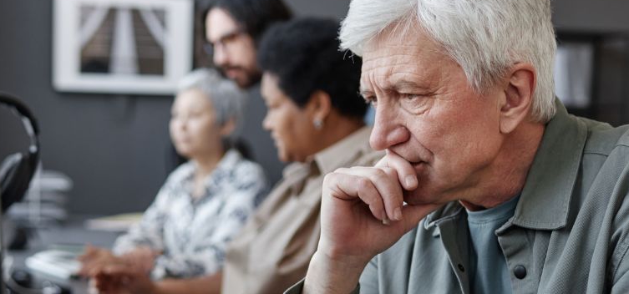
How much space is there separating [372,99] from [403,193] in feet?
0.46

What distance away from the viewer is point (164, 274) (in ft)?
8.16

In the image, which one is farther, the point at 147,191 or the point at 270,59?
the point at 147,191

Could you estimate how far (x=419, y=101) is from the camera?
1.17 m

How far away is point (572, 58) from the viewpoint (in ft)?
16.9

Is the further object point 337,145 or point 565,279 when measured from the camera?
point 337,145

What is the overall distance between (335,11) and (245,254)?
10.4 feet

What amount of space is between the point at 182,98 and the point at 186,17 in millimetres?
1868

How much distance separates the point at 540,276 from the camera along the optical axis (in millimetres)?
1155

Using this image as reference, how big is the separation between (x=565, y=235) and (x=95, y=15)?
12.9 feet

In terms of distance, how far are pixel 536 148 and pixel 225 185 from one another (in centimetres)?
162

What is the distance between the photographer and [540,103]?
3.90 feet

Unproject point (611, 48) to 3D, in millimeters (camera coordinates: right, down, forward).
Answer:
(1759, -580, 5379)

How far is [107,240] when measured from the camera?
3.36 meters

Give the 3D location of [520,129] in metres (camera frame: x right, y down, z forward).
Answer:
(0.28, -0.02, 1.21)

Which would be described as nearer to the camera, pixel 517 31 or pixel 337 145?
pixel 517 31

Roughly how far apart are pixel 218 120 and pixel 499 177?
1836 mm

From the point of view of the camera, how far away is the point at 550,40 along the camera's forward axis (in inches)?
46.6

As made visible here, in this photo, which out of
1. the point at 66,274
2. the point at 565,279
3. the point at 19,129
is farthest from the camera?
the point at 19,129

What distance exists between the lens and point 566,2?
5378mm

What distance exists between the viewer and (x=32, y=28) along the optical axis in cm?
467

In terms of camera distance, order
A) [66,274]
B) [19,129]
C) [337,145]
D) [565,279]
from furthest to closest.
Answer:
[19,129], [66,274], [337,145], [565,279]

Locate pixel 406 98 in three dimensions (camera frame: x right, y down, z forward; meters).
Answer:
(0.12, -0.06, 1.18)
